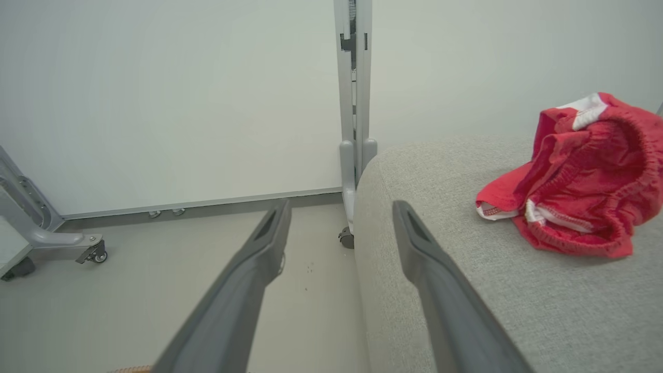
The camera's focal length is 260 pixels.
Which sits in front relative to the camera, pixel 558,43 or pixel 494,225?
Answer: pixel 494,225
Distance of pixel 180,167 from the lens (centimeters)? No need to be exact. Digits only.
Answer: 74
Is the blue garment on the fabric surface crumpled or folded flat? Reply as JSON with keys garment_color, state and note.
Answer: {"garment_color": "red", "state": "crumpled", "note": "the garment is red, not blue"}
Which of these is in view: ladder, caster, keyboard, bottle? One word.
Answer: Caster
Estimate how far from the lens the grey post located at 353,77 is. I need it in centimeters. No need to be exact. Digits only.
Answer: 65
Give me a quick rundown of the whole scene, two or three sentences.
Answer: A crumpled red garment with white trim lies on a light grey fabric surface at the right. Behind it are large white panels on metal frames with casters, standing on a plain grey floor. Two dark gripper fingers reach in from the bottom, with nothing held between them.
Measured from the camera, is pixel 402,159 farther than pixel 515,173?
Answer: yes
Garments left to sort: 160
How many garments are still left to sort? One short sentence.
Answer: There are 160 garments left to sort.
